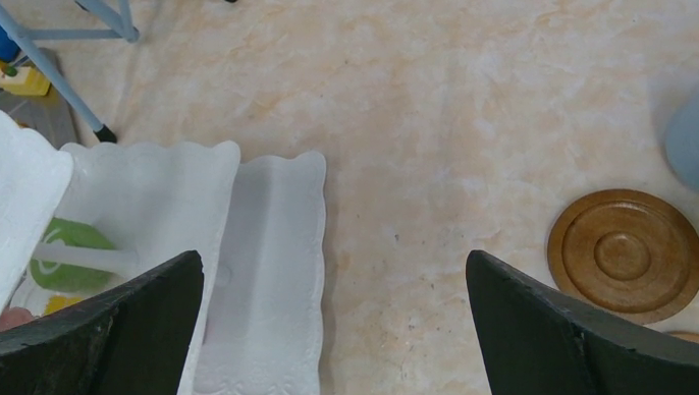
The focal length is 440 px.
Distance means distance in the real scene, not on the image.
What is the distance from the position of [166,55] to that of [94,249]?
34.6 centimetres

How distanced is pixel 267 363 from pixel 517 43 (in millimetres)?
397

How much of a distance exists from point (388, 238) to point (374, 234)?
15mm

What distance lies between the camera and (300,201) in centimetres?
45.1

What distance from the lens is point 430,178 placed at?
1.400ft

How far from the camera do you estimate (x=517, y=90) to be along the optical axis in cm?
42.5

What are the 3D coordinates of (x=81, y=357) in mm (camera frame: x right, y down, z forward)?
(-48, 29, 78)

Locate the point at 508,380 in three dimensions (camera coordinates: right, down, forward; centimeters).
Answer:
(4.1, 4.7, 11.2)

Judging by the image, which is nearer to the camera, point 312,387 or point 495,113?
point 312,387

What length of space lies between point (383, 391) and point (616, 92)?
34.1 cm

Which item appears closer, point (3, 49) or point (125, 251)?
point (125, 251)

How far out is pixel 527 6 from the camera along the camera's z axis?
444mm

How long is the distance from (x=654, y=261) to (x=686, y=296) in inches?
1.27

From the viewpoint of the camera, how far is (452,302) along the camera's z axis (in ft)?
1.283

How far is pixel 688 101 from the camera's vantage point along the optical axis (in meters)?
0.354

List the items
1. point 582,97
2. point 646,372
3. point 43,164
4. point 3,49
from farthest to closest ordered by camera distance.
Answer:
point 3,49
point 582,97
point 43,164
point 646,372

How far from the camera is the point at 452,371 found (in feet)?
1.235

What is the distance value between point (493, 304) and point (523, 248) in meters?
0.286

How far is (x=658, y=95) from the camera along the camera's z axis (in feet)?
1.266

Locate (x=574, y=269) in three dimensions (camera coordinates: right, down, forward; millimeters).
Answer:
(186, 59, 363)

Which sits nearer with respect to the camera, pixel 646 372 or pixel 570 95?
pixel 646 372

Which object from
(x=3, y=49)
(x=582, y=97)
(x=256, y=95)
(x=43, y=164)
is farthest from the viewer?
(x=3, y=49)

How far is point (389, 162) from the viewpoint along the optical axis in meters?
0.444
